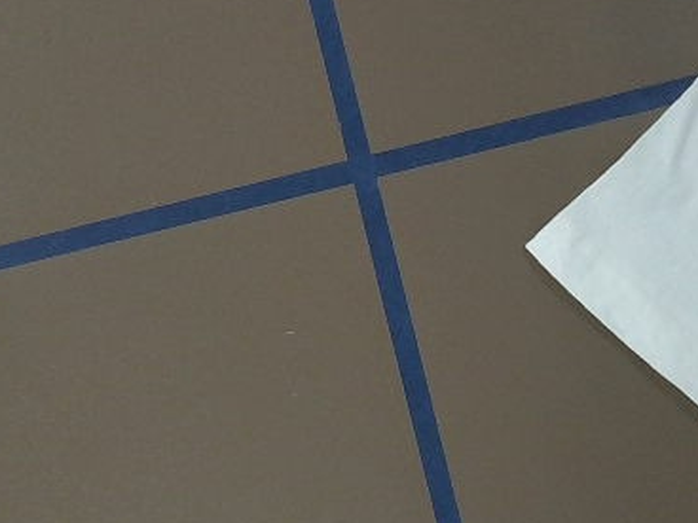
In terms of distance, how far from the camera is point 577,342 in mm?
362

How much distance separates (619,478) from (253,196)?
0.630ft

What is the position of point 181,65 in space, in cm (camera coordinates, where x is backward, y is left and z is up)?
(-37.5, 7.0, 8.3)

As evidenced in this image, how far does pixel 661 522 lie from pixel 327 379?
150mm

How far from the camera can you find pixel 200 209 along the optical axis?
373 mm

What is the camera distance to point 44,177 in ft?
1.239

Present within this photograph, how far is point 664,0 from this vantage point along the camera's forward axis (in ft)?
1.191

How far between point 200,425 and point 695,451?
0.673 ft

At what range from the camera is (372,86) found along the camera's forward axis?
37.0 centimetres

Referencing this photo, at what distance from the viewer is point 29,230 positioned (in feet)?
1.239

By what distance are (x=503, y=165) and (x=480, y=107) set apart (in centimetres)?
2.7

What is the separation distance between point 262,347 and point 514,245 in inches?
4.46

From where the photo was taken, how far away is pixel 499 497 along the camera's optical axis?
0.363 metres

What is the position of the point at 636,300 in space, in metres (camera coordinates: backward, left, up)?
(-0.359, -0.119, -0.016)

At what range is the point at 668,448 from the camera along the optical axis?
35.9 centimetres

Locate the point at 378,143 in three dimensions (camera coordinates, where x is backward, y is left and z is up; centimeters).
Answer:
(-37.0, -1.2, 5.0)

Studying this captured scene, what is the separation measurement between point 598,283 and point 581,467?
7.6 cm

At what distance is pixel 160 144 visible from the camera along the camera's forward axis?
0.375 metres
